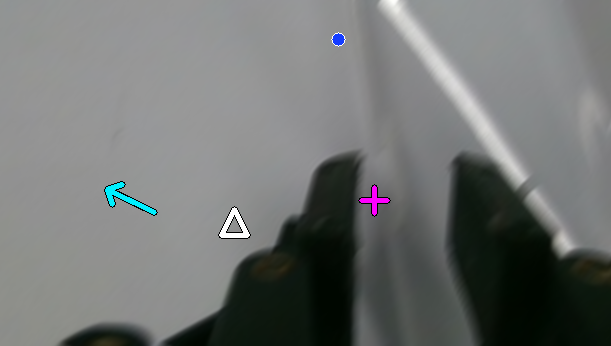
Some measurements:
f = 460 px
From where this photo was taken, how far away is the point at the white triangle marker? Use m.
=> 0.127 metres
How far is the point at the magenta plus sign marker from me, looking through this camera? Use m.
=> 0.125 metres
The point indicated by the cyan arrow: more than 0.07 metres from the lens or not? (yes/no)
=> Yes
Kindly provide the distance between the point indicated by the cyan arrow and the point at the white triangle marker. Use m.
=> 0.037 metres
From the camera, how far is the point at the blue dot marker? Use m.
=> 0.142 metres
